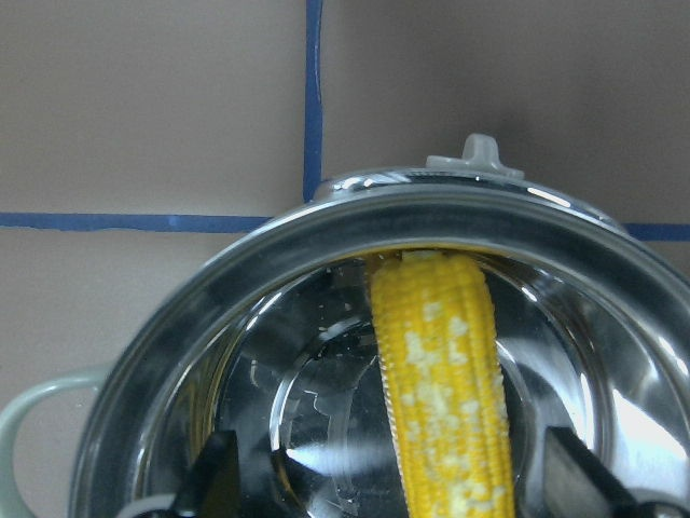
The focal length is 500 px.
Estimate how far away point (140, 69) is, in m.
0.282
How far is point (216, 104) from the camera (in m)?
0.284
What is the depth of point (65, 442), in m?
0.301
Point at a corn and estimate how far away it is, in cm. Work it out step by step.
Location: (432, 308)
Opposite edges: (385, 394), (502, 378)
Span in pixels = sqrt((502 - 385)**2 + (394 - 378)**2) = 118 px
Physical span ~ 4.8 cm
Depth = focal length * physical span / span in pixels = 500 * 4.8 / 118 = 20.3 cm
